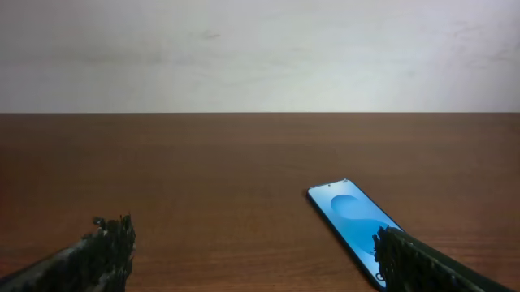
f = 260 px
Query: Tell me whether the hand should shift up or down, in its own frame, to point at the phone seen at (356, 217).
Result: Move down.
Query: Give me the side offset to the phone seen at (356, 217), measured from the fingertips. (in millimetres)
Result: Roughly 120 mm to the right.
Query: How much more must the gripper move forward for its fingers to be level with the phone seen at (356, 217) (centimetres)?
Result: Roughly 18.5 cm ahead of the tips.
